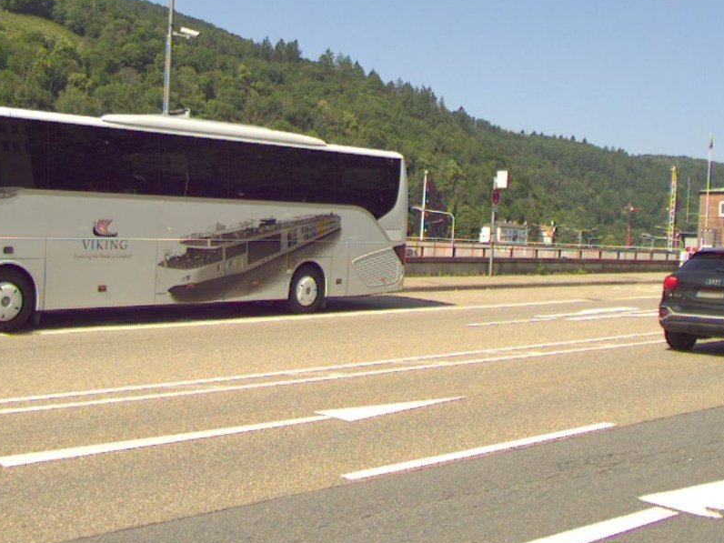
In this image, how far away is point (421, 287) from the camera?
82.6ft

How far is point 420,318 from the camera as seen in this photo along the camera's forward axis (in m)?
17.0

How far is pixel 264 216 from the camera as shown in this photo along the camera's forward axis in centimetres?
1783

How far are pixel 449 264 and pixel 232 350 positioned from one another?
866 inches

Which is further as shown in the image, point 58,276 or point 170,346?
point 58,276

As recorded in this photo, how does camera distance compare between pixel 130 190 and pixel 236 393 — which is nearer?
pixel 236 393

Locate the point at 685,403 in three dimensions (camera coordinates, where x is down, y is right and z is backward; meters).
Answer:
(1.14, 2.86, -8.66)

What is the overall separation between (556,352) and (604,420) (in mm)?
4352

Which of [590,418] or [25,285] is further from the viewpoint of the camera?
[25,285]

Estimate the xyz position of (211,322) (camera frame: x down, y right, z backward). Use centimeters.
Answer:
(83, -257, -1505)

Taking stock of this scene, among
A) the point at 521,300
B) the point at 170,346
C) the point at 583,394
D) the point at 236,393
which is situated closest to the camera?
the point at 236,393

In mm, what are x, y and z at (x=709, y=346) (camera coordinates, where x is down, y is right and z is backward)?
(990, 4747, -13357)

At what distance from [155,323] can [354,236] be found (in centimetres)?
644

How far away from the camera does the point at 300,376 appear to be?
955 centimetres

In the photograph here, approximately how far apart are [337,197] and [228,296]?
10.4ft

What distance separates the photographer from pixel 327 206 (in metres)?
19.2

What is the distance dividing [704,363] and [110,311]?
31.6ft

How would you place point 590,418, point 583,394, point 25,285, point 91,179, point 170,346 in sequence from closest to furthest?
1. point 590,418
2. point 583,394
3. point 170,346
4. point 25,285
5. point 91,179

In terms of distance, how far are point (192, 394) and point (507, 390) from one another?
3.11 meters

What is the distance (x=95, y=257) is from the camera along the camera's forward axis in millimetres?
14917

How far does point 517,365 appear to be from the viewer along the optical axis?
10895 millimetres

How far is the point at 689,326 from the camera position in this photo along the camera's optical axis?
46.3 feet

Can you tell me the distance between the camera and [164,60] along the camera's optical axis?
21.9 metres
